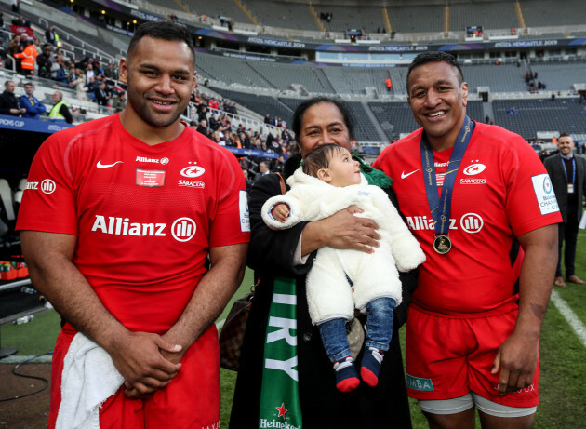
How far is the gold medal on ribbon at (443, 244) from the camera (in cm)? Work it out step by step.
Opposite edges: (442, 234), (442, 254)
Actual size ≈ 9.1 cm
Apparent size = 254 - 234 = 20 px
Focal length ≈ 410 px
Depth = focal length · actual size / apparent size = 410 · 9.1 / 20 = 186.6 cm
